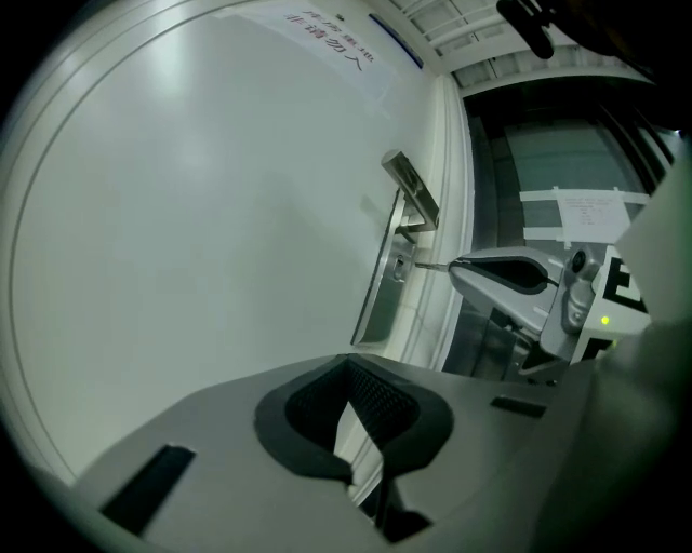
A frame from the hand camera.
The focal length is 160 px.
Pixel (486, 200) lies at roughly 46.7cm from the camera.
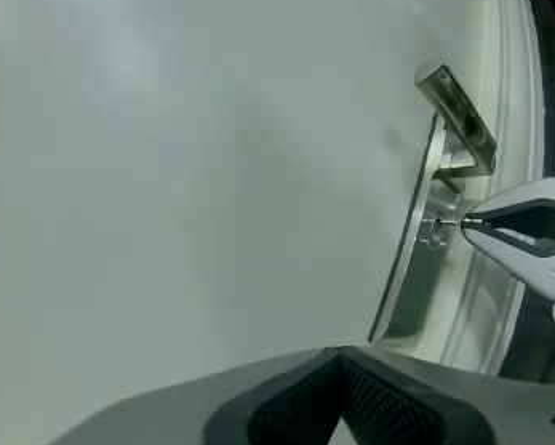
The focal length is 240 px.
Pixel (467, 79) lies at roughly 24.2cm from the camera.
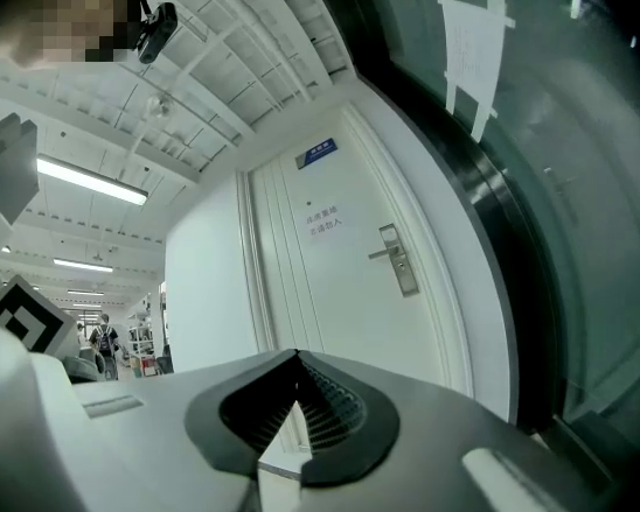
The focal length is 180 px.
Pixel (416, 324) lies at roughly 70.6cm from the camera.
